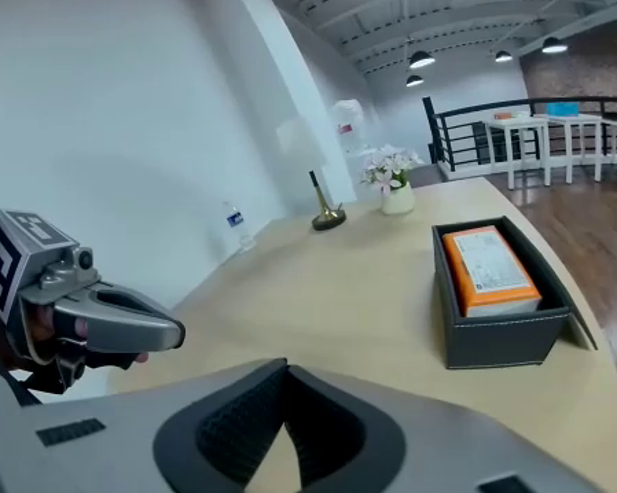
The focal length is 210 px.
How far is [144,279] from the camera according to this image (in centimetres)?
56.7

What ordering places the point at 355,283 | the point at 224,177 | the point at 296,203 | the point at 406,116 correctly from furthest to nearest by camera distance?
the point at 406,116
the point at 296,203
the point at 224,177
the point at 355,283

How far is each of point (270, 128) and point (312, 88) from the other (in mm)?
498

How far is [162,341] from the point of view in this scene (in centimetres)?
13.4

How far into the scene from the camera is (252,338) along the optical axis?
1.228ft

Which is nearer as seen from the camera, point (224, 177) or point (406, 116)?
point (224, 177)

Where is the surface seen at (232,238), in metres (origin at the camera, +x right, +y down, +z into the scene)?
(-0.342, -0.040, 0.904)

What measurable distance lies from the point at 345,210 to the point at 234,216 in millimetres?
450

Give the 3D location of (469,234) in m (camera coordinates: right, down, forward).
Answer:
(0.246, -0.022, 0.280)

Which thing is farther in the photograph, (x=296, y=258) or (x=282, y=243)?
(x=282, y=243)

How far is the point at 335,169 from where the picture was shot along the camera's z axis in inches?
54.47

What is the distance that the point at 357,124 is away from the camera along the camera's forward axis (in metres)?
1.588

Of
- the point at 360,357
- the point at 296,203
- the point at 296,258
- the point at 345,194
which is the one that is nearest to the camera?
the point at 360,357

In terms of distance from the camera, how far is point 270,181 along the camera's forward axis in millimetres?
1166

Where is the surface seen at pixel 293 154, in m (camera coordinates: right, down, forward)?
(-0.045, -0.295, 0.637)

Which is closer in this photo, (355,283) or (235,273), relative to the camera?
(355,283)

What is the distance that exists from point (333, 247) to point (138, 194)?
0.677m

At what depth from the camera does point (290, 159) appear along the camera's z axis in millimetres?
647

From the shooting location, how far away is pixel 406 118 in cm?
435.0

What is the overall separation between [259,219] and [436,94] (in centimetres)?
546.0

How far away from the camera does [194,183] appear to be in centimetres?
76.7

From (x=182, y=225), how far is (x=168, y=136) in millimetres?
374

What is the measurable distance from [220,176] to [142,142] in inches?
14.26
